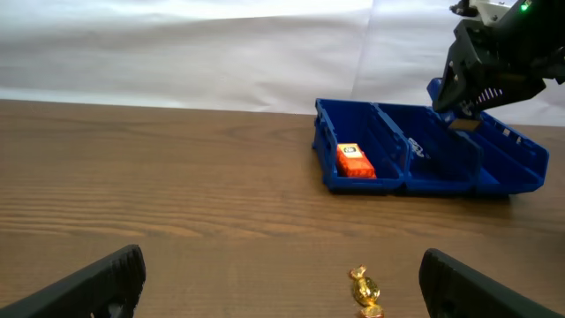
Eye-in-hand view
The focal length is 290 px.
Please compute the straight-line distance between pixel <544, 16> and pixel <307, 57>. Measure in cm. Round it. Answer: 36
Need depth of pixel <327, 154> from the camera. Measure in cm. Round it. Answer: 40
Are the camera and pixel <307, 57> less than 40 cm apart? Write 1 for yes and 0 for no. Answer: 0
